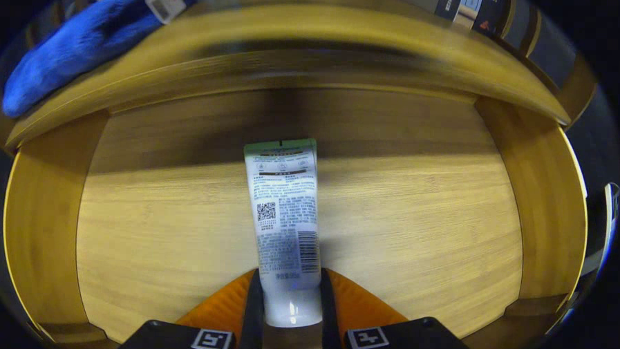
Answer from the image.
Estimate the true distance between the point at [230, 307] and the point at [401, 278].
approx. 13.3 cm

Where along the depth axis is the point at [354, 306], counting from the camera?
approx. 9.5 cm

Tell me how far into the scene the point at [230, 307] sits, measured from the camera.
approx. 9.1 cm

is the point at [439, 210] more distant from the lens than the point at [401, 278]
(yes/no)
yes

